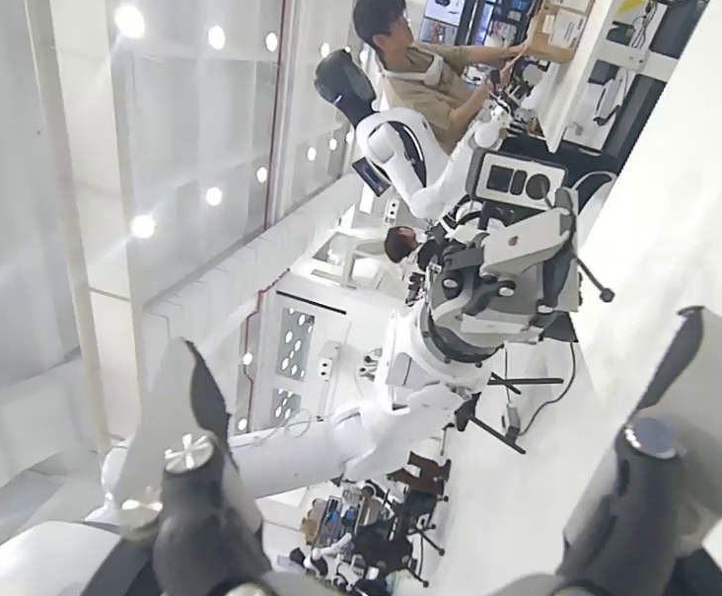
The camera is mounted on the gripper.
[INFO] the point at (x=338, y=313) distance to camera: 6030 millimetres
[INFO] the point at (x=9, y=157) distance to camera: 3782 millimetres
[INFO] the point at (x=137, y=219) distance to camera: 4593 millimetres
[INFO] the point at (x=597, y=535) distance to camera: 63 millimetres
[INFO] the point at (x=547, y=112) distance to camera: 1565 millimetres
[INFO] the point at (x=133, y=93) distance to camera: 4233 millimetres
